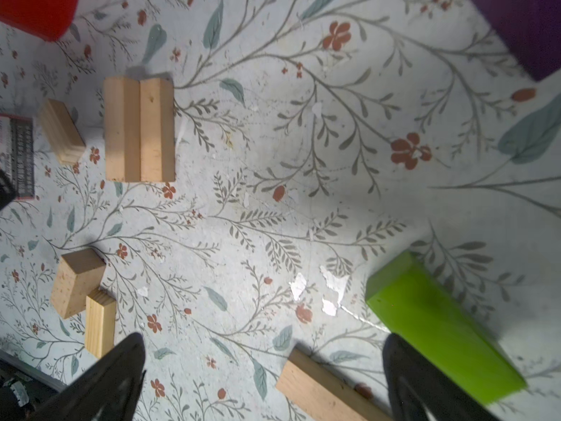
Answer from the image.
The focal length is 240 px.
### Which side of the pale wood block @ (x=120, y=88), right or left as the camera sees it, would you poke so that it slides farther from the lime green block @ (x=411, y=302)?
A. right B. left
A

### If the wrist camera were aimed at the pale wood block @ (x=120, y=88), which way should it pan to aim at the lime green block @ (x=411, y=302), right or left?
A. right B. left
A

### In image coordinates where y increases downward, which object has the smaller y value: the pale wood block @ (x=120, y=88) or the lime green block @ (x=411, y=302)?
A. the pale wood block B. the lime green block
A

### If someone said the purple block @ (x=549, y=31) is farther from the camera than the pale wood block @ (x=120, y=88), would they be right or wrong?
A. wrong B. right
A

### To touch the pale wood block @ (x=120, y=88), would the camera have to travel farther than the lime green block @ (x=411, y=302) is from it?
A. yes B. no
A

